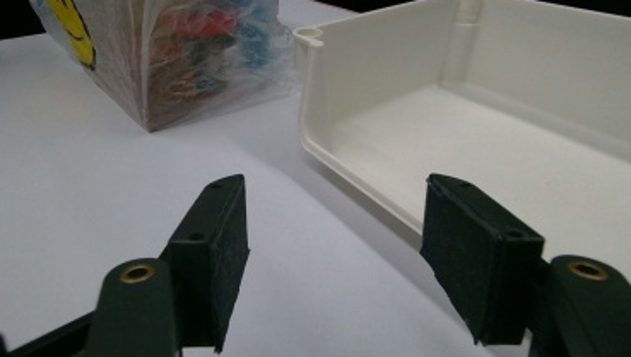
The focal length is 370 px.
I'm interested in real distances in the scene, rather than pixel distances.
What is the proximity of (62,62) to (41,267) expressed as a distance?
31.7cm

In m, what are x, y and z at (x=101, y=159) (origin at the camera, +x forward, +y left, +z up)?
(0.266, 0.157, 0.014)

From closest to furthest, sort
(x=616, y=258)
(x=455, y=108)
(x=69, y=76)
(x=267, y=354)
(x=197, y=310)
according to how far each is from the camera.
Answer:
(x=197, y=310) < (x=267, y=354) < (x=616, y=258) < (x=455, y=108) < (x=69, y=76)

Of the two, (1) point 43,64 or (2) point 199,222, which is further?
(1) point 43,64

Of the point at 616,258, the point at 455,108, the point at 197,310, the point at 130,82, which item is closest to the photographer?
the point at 197,310

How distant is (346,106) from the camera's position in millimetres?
294

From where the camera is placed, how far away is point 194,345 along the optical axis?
74 mm

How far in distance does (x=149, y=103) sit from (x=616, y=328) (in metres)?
0.293

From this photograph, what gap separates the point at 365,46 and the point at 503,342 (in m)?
0.240

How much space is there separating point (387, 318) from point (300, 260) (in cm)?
5.2

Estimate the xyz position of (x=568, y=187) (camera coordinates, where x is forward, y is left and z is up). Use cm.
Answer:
(24.5, -16.4, -0.6)

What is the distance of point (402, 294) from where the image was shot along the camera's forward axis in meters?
0.182

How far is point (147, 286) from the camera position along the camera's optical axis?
6.3 cm

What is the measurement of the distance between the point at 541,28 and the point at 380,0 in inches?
57.82

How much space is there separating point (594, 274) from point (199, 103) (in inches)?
11.44

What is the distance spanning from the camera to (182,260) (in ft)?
0.229

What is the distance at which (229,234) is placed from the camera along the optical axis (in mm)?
81

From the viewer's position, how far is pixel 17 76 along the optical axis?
379mm

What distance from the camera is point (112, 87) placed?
319 mm

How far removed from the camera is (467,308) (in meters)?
0.081

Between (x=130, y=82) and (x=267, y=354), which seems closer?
(x=267, y=354)

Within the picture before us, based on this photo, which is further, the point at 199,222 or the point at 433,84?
the point at 433,84

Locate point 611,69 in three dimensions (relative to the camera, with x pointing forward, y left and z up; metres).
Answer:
(0.264, -0.207, 0.077)
